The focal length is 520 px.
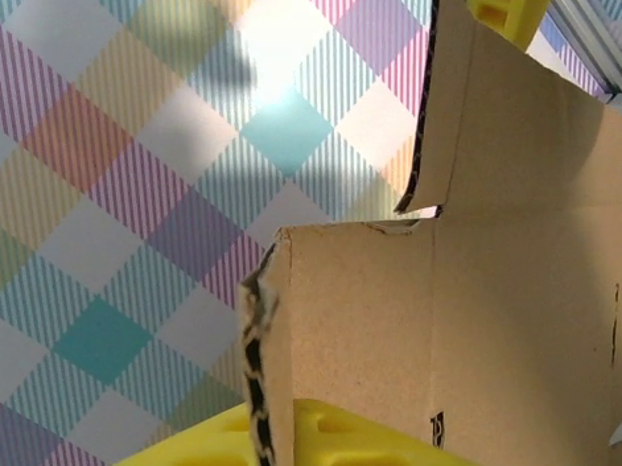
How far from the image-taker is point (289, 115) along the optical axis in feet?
2.117

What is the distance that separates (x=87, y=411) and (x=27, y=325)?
0.136 metres

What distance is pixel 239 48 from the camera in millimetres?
609

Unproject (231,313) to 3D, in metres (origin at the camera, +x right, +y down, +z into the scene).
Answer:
(-0.104, 0.105, 0.675)

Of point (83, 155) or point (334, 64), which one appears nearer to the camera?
point (83, 155)

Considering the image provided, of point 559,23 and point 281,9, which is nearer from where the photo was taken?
point 281,9

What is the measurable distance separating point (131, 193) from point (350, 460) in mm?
582

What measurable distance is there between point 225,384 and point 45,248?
11.37 inches

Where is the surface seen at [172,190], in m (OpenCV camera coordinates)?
(-0.168, -0.051, 0.618)

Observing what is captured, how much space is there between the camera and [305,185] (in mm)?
670

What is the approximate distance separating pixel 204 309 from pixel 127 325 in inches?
3.80

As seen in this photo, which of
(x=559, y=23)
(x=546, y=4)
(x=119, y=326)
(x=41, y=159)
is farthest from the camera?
(x=559, y=23)

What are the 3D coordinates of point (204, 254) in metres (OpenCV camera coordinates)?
(-0.135, 0.027, 0.647)

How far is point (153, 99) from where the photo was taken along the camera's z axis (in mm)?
590

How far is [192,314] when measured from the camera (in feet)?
2.162

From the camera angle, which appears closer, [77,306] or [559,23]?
[77,306]

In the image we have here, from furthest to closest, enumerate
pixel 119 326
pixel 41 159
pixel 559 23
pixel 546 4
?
pixel 559 23, pixel 119 326, pixel 41 159, pixel 546 4

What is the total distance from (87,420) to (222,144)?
390 mm

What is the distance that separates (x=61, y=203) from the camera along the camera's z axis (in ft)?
1.910

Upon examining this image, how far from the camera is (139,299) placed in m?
0.634

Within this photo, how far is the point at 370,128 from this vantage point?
2.240ft

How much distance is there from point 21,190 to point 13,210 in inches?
0.97

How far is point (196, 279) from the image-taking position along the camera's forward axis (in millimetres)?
651
